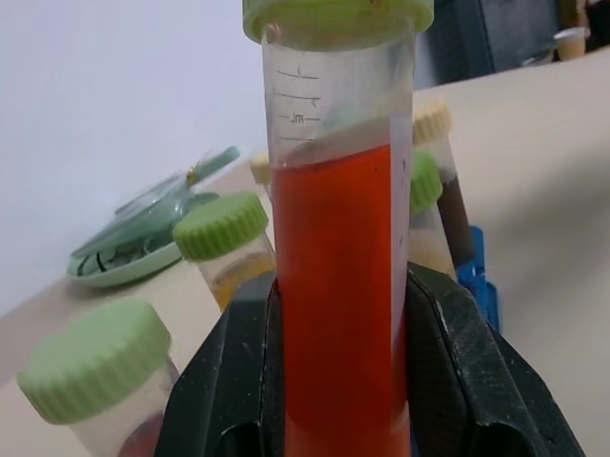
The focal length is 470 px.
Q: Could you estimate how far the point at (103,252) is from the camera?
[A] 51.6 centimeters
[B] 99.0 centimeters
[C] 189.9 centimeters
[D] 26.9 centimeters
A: A
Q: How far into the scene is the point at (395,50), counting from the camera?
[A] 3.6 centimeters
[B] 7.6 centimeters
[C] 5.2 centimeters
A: B
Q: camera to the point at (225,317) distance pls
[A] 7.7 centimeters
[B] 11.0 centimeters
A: A
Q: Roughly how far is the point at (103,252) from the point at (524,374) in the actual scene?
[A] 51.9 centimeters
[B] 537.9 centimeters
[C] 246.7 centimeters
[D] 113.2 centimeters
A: A
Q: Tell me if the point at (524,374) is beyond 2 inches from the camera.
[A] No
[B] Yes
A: B
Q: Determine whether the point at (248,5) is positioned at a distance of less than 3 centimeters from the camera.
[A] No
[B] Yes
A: A
